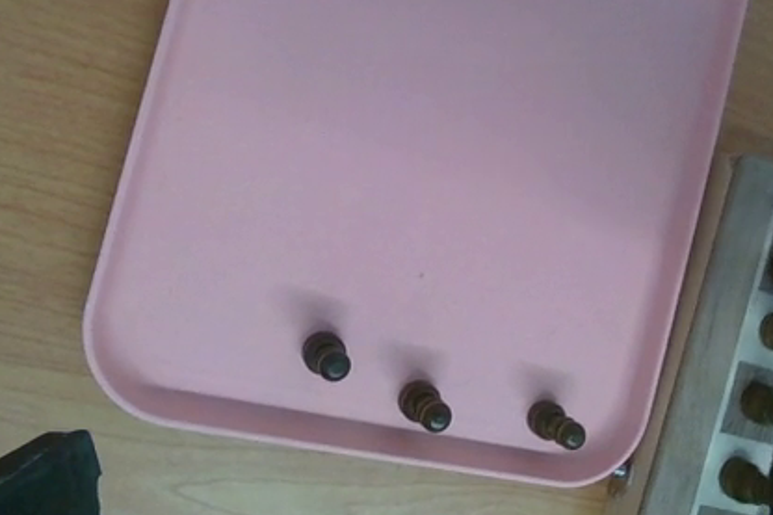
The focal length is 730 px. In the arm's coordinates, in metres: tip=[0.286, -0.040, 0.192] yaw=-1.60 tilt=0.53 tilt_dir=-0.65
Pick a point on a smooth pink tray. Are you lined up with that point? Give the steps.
Smooth pink tray: pixel (456, 43)
Spot straight below the gripper: (276, 305)
Offset right in the image: about 0.068 m
Offset up in the image: about 0.099 m
Image right, in the arm's axes = (cos(yaw), sin(yaw)) = (cos(-1.60), sin(-1.60)) = (-0.029, -1.000)
Image up, in the arm's axes = (-sin(yaw), cos(yaw)) = (1.000, -0.029)
Move = offset right * image right + offset up * image up = 0.068 * (-0.029, -1.000) + 0.099 * (1.000, -0.029) = (0.097, -0.071) m
Target = tip + move = (0.286, -0.040) + (0.097, -0.071) = (0.383, -0.111) m
Length of the move = sqrt(0.097^2 + (-0.071)^2) = 0.120 m
Lined up (within 0.02 m)? 0.120 >= 0.02, so no
